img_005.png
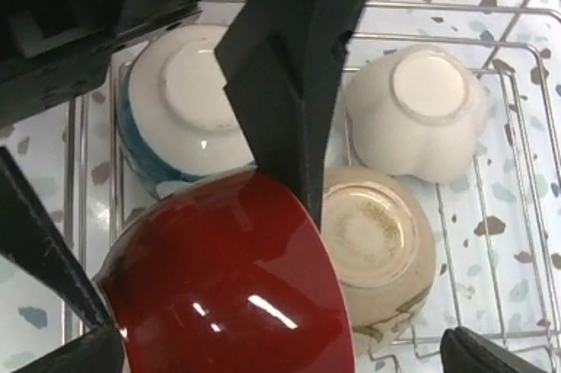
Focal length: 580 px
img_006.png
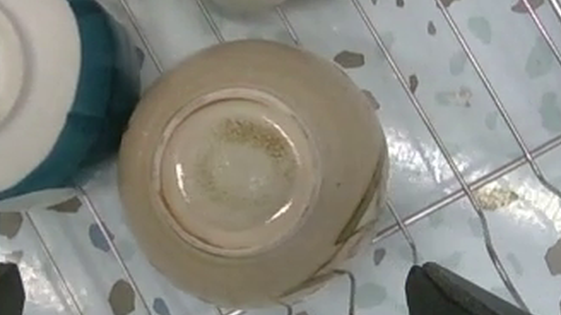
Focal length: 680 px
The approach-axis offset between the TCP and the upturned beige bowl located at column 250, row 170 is 8 cm.
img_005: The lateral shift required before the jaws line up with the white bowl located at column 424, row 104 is 9 cm right.
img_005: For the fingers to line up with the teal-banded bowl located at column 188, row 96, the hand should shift 5 cm left.
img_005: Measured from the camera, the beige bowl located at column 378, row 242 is 30 cm away.
